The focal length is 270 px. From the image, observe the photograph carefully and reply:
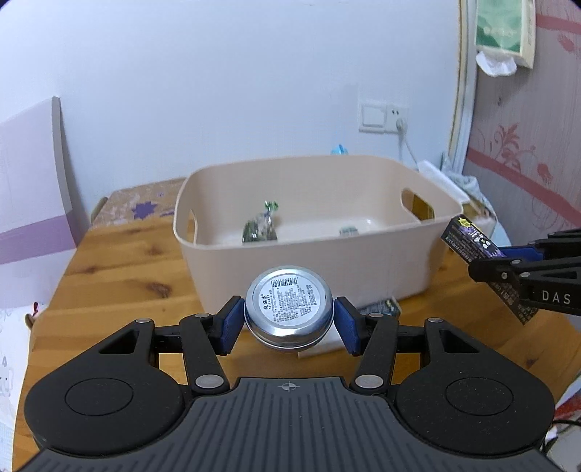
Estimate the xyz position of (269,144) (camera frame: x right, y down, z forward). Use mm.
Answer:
(-53, -241, 662)

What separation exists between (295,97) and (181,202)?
48.7 cm

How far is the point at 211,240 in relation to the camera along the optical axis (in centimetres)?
37.9

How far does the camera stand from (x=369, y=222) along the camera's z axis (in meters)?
0.436

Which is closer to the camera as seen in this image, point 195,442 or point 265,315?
point 195,442

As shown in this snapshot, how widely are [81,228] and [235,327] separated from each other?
70.4 cm

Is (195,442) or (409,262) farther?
(409,262)

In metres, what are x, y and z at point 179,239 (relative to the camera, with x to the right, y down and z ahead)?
(-0.085, 0.000, 0.197)

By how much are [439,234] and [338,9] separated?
2.083 feet

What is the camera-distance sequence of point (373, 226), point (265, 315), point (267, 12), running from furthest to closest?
point (267, 12) > point (373, 226) > point (265, 315)

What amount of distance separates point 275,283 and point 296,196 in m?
0.269

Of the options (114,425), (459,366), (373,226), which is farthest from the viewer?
(373,226)

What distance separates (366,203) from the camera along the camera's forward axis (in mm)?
428

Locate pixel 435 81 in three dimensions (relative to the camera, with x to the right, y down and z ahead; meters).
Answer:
(0.468, -0.504, 0.669)

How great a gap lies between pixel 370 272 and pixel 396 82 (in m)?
0.675

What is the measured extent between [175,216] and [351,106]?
0.612 m

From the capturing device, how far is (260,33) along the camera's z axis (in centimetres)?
49.9

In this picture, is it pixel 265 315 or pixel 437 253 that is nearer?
pixel 265 315

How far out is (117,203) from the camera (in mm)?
530

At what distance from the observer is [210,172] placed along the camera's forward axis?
34.7 centimetres

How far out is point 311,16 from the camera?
498mm

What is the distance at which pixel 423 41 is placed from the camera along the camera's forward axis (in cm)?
58.4

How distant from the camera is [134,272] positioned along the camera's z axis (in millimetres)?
341
